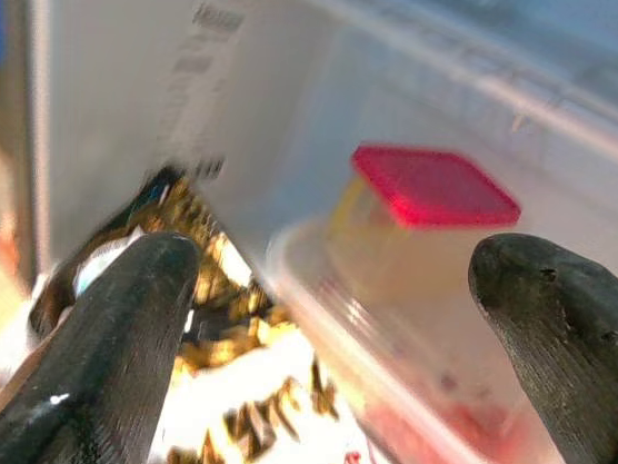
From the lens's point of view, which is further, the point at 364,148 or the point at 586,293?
the point at 364,148

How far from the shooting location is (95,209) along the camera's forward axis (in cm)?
24.6

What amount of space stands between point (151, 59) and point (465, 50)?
147 millimetres

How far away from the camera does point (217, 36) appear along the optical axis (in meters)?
0.230

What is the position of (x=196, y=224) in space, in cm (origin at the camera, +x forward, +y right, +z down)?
(22.0, -5.6, -0.4)

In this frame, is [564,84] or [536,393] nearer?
[536,393]

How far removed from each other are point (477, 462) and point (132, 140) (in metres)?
0.221

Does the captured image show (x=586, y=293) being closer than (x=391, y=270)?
Yes

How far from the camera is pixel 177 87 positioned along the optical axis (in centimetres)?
23.4

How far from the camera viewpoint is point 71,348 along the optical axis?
2.37 inches

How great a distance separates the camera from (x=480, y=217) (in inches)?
7.77

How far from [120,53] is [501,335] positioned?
0.194 meters

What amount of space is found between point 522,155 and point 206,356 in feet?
0.685

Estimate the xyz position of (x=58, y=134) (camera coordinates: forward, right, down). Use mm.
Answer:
(205, -117, -46)

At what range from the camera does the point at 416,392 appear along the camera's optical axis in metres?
0.201

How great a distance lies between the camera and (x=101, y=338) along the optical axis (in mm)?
62

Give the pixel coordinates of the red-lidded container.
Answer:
(422,234)

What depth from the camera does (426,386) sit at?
0.677 ft
